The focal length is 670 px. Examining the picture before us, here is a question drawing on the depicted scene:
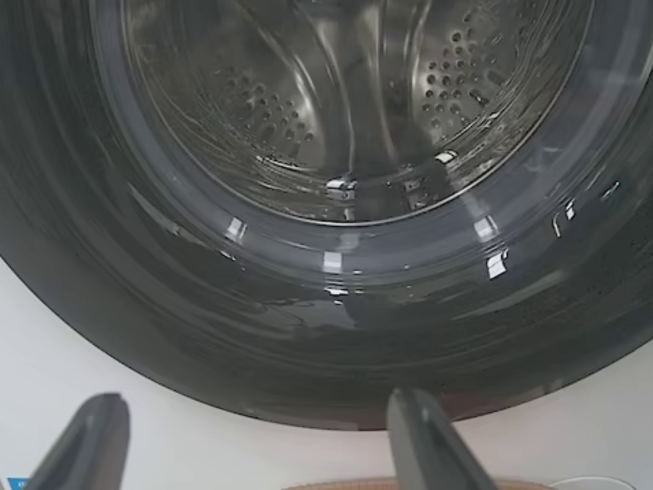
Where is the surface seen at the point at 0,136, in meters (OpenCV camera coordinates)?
(-0.178, -0.060, 0.364)

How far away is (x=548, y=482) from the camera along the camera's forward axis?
54.2 cm

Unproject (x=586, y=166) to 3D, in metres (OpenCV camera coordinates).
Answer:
(0.158, -0.045, 0.432)

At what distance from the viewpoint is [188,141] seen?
0.431 m

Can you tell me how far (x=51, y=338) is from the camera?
460mm

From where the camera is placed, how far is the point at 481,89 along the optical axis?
435 mm

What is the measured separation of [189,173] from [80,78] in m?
0.087

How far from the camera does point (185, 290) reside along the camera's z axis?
418 mm

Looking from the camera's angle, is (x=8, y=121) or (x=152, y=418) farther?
(x=152, y=418)

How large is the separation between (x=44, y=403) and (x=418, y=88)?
1.154ft

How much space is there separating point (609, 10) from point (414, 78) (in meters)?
0.109

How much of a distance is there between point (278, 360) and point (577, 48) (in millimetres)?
254

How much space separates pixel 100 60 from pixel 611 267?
32.1cm

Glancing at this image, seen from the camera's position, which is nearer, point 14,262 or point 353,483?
point 14,262

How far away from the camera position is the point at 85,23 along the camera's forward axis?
38.0 cm

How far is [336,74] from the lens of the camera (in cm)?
43.2

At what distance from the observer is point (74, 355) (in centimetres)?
46.7

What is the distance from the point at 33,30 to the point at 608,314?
0.365 meters

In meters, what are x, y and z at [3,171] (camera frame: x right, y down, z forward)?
(-0.181, -0.041, 0.371)

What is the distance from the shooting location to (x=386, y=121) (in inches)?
17.56
